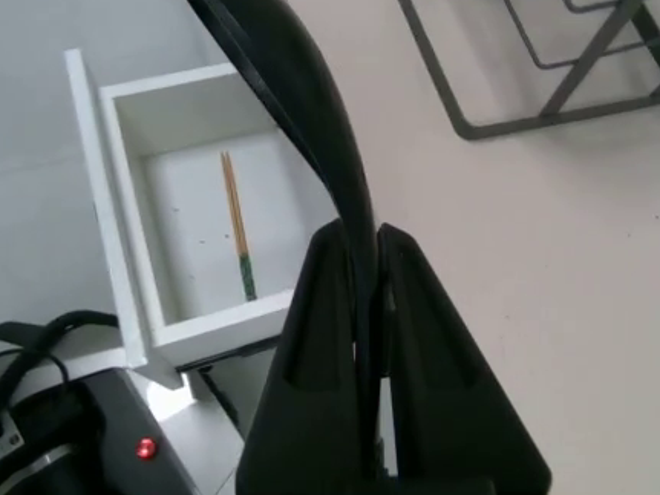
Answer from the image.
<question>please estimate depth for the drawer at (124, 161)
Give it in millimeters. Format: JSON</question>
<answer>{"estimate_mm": 563}</answer>
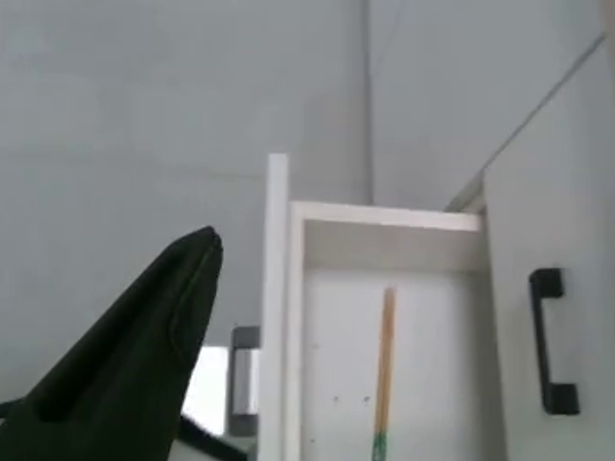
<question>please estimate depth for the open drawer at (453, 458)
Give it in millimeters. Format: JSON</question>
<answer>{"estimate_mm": 596}</answer>
